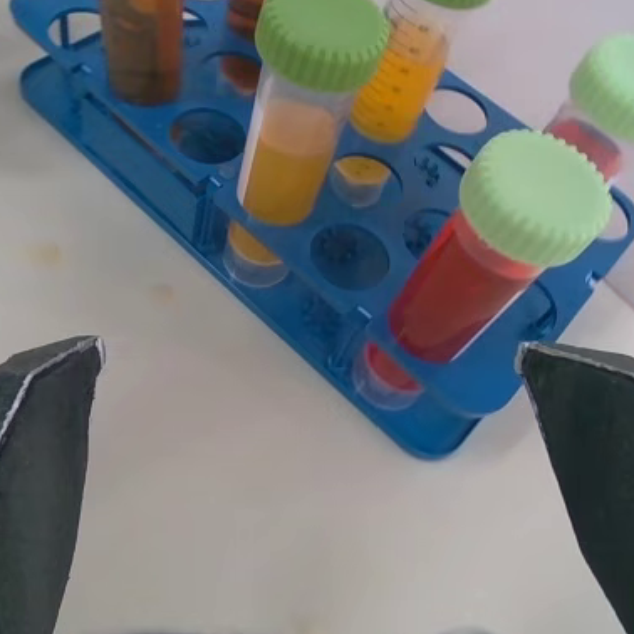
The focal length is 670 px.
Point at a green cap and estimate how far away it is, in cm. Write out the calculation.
Location: (535, 202)
Edges: (478, 152), (588, 244)
Apparent size = √((588 − 478)² + (244 − 152)²) = 143 px
True size ≈ 3.4 cm
Distance from the camera = focal length × true size ÷ apparent size = 670 × 3.4 ÷ 143 = 15.9 cm
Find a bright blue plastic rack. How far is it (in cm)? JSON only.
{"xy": [171, 156], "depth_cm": 23.8}
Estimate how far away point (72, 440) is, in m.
0.087
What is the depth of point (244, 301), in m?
0.264
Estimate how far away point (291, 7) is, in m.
0.175
